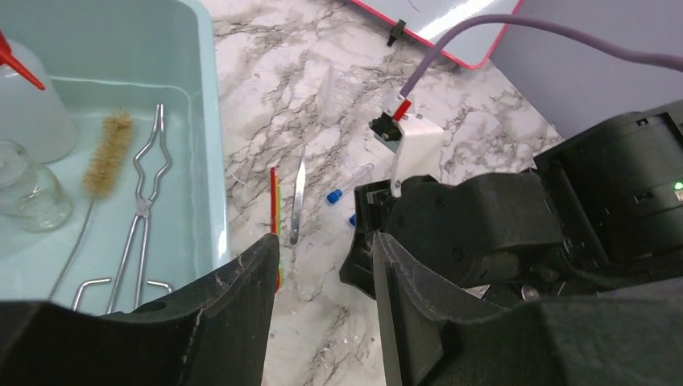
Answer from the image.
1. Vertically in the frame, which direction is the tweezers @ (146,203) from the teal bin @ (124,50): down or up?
down
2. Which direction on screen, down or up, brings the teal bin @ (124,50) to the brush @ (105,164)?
down
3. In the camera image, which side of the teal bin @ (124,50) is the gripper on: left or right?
right
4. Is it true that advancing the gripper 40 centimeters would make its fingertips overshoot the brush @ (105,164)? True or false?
true
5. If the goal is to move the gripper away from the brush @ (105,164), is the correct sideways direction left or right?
right
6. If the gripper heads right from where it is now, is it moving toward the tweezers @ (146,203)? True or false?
false
